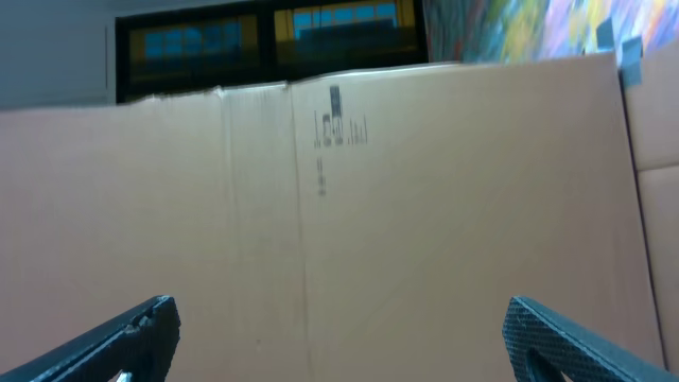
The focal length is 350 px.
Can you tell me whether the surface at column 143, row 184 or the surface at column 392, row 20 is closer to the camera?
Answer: It's the surface at column 143, row 184.
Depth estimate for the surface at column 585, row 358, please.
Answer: The depth is 6.4 cm.
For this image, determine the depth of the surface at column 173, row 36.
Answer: Somewhere near 320.6 cm.
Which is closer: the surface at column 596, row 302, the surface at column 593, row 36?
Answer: Closer: the surface at column 596, row 302
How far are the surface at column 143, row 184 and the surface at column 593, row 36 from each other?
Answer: Close to 105.5 cm.
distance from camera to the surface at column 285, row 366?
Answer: 67.4 cm from the camera.
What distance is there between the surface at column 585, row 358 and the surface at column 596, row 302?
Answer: 75.3 cm or so.
